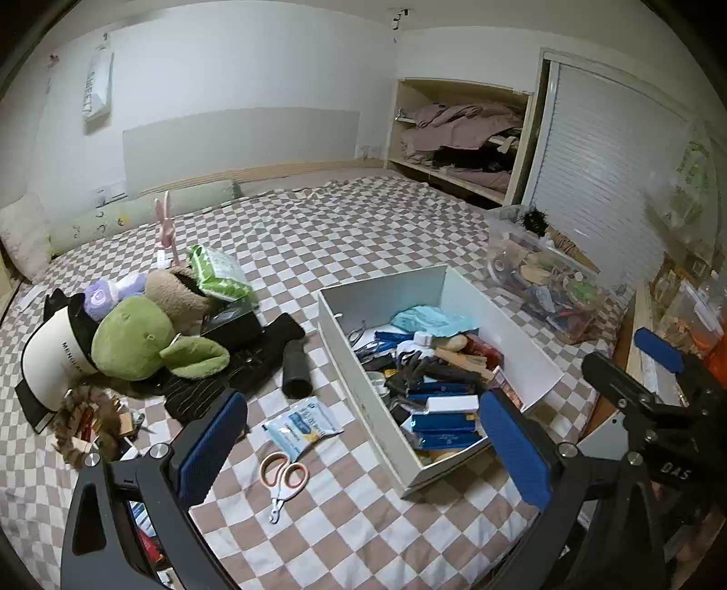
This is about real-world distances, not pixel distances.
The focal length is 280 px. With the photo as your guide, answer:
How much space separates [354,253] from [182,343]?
0.51 m

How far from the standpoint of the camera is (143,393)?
1.169ft

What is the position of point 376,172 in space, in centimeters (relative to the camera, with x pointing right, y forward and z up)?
(8.4, 139.0, 75.8)

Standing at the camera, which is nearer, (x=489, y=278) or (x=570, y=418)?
(x=570, y=418)

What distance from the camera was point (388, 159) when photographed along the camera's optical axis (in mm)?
1493

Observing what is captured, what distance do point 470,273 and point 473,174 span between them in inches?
29.83

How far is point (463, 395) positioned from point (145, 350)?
46.7 centimetres

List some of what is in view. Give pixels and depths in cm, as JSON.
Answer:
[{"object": "black tube", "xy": [295, 367], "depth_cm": 40.5}, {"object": "green plush", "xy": [141, 340], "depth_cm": 33.1}, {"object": "white open box", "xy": [386, 295], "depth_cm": 50.0}, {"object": "green wipes pack", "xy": [218, 272], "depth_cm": 48.0}]

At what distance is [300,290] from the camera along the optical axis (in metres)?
0.61

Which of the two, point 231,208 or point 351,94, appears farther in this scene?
point 351,94

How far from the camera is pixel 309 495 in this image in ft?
0.95

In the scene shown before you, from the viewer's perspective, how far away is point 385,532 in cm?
25.6

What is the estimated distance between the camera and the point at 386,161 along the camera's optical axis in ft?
4.92

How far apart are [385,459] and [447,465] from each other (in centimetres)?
7.6

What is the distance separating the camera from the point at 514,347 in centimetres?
40.3

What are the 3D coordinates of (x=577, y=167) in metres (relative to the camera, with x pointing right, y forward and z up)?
(0.816, 0.708, 0.543)

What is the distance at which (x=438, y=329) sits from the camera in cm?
43.7

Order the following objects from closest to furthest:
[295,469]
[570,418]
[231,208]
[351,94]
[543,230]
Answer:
[295,469]
[570,418]
[543,230]
[231,208]
[351,94]
